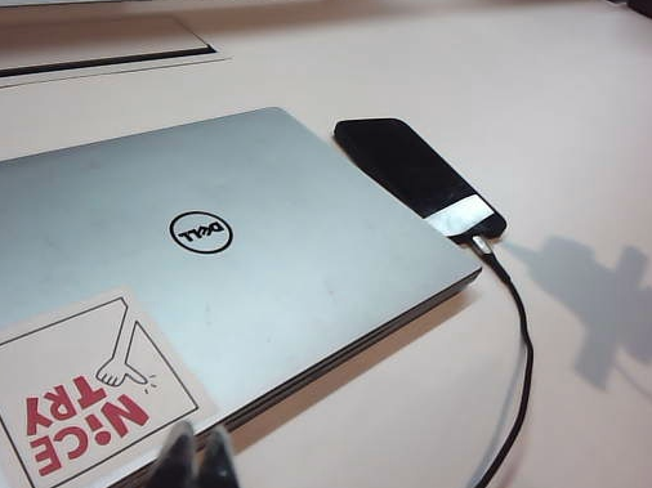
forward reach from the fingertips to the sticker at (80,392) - 13 cm.
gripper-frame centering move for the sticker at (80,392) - Left 7 cm; down 12 cm.
